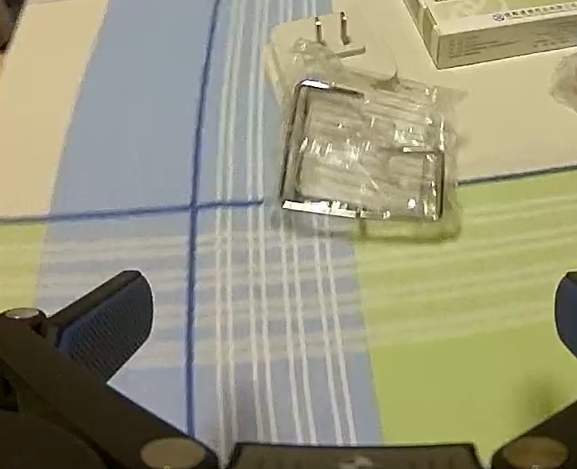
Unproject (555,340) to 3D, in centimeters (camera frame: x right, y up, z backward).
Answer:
(10.7, -4.7, -23.6)

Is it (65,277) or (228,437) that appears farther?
(65,277)

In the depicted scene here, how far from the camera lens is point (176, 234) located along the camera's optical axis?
11.07 inches

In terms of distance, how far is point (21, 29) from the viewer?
366 millimetres

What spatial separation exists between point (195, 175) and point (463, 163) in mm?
129

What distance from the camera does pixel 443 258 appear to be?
0.26 m

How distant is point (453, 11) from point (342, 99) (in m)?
0.09

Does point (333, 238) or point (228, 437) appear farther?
point (333, 238)

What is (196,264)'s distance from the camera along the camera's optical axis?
10.72 inches

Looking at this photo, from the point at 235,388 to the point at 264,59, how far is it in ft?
0.60

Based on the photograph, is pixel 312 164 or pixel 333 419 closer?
pixel 333 419

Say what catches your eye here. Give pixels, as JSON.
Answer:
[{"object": "clear dish", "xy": [362, 153]}]

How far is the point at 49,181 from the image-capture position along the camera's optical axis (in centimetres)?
30.2

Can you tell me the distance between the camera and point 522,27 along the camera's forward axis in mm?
303

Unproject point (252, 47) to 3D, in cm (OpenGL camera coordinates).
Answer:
(-2.1, 10.5, -33.9)

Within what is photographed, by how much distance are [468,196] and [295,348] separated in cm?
10.6

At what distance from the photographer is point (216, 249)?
27.5 centimetres

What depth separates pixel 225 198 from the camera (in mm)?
289
